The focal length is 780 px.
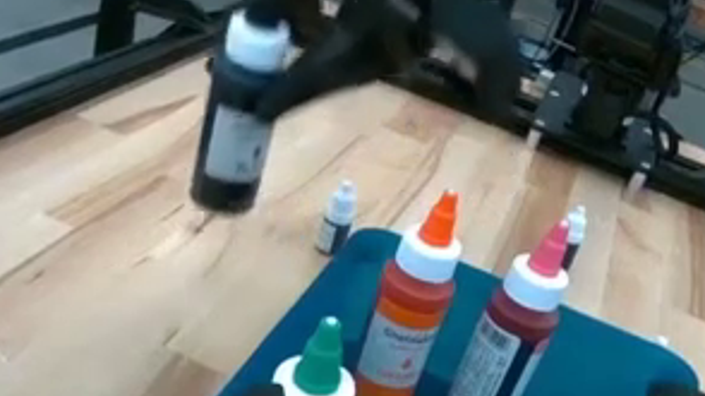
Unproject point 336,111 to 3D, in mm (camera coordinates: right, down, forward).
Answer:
(-12, -75, 706)

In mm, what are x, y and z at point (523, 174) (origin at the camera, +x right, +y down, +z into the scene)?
(154, -20, 693)

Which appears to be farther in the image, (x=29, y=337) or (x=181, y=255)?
(x=181, y=255)

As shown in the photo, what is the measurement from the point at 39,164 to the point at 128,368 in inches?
7.51

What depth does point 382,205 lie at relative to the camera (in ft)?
1.888

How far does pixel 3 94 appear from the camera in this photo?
53.1 centimetres

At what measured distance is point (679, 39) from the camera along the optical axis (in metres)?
0.678

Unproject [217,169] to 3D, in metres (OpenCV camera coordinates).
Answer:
(-0.065, -0.013, 0.384)

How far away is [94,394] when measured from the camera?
35.1 cm

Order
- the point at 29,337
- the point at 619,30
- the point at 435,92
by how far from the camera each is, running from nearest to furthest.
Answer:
the point at 29,337, the point at 619,30, the point at 435,92

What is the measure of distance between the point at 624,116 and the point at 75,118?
0.477m

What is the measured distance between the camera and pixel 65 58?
274.2cm

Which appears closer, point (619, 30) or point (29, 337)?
point (29, 337)

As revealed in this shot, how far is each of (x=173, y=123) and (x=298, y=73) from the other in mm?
262

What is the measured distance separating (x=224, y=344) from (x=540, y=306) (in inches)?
6.45

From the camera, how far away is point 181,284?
437 millimetres

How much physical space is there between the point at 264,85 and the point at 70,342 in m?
0.154

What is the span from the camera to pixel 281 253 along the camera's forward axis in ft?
1.603

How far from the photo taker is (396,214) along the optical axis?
0.570 m

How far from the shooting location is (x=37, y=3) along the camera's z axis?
121.38 inches

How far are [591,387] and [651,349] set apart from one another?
0.125ft

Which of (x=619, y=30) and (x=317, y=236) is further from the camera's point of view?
(x=619, y=30)

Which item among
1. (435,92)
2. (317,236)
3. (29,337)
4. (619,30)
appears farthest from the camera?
(435,92)
